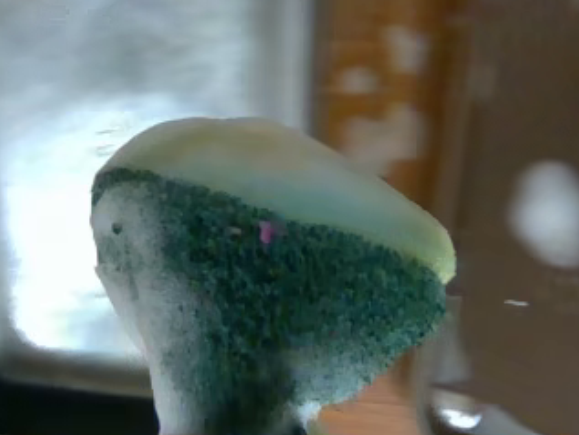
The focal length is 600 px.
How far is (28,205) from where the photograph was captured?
0.942 feet

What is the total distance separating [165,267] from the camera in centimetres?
7.8

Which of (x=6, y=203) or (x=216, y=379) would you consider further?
(x=6, y=203)

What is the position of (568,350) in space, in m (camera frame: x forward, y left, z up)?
(0.288, -0.130, -0.062)

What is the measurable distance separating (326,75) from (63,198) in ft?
0.46

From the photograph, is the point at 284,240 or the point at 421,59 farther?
the point at 421,59

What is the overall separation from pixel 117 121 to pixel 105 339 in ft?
0.39

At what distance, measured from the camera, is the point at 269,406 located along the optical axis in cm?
7.8

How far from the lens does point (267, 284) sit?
7.7 centimetres

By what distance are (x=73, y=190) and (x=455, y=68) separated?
0.603 ft

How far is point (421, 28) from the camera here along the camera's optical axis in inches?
9.82

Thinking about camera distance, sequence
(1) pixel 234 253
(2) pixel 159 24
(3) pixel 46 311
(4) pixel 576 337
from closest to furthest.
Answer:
1. (1) pixel 234 253
2. (2) pixel 159 24
3. (4) pixel 576 337
4. (3) pixel 46 311

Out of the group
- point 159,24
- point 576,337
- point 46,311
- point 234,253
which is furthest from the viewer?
point 46,311

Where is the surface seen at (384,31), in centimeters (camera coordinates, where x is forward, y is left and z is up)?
(25.1, -3.9, 7.8)

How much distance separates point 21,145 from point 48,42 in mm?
52

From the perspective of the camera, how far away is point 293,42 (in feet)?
0.82

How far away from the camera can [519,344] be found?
290 millimetres

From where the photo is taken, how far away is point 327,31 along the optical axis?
25.3 cm

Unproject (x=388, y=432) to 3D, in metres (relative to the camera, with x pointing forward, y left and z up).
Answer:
(0.317, -0.051, -0.112)

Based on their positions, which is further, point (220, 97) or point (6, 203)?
point (6, 203)

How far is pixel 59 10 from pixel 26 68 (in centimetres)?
3.2

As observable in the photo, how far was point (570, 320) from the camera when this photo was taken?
28.3cm
